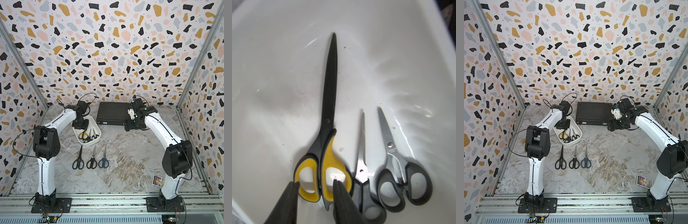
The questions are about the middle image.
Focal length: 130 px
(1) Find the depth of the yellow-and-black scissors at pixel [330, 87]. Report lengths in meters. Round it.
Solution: about 0.13 meters
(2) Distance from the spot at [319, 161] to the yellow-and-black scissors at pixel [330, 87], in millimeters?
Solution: about 78 millimeters
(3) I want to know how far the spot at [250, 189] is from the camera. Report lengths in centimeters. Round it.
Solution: about 9 centimeters
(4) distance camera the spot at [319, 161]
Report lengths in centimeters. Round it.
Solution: about 14 centimeters
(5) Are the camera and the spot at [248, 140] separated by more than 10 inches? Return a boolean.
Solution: false
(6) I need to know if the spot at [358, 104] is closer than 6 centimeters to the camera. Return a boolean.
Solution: false
